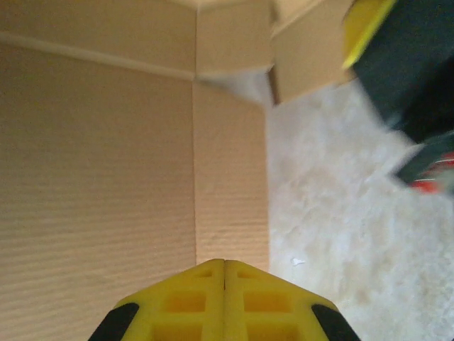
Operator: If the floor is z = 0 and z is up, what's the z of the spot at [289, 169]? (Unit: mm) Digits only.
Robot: 0
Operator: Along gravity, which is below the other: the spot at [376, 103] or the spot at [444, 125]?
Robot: spot at [376, 103]
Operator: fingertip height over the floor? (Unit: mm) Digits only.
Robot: 88
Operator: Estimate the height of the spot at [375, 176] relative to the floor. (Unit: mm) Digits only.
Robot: 0
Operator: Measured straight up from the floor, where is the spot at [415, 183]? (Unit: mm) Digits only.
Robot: 123
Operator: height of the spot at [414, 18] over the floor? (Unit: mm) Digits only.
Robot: 126
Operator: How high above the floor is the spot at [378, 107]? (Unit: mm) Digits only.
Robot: 107
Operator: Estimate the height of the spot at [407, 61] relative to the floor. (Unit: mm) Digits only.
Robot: 121
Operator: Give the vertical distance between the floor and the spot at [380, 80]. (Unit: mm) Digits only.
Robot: 110
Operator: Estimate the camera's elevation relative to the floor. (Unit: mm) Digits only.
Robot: 166
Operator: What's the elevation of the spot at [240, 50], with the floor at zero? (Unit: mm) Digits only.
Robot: 18
